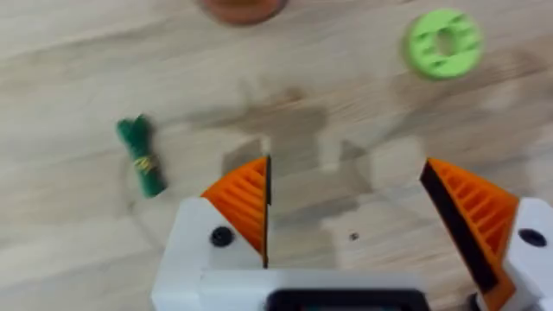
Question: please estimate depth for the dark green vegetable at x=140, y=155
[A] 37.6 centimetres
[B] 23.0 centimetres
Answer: A

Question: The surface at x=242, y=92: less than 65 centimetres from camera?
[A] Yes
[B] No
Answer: A

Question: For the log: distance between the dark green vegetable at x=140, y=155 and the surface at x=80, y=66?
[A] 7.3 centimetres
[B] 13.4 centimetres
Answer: B

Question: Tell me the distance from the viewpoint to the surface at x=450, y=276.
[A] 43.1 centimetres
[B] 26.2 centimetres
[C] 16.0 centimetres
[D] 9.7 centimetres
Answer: A

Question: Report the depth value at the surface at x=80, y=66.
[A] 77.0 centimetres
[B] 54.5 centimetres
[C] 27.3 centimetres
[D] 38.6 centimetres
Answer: D

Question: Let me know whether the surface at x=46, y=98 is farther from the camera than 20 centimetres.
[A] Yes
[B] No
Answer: A

